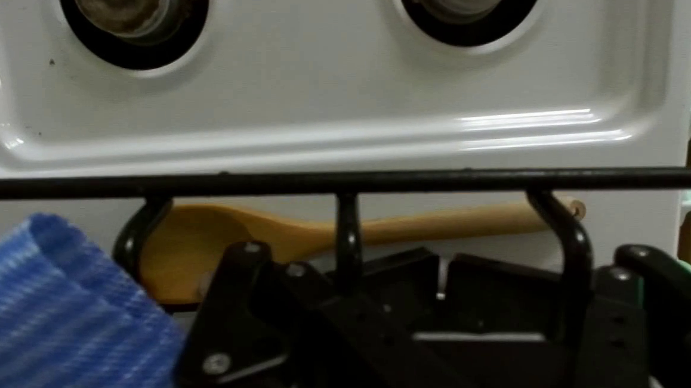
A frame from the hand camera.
From the lens, the point at column 678, row 130 is about 31 cm away.
From the viewpoint of this photo, the point at column 567, row 112 is 32 cm away.
The point at column 481, row 250 is at a depth of 31 cm.
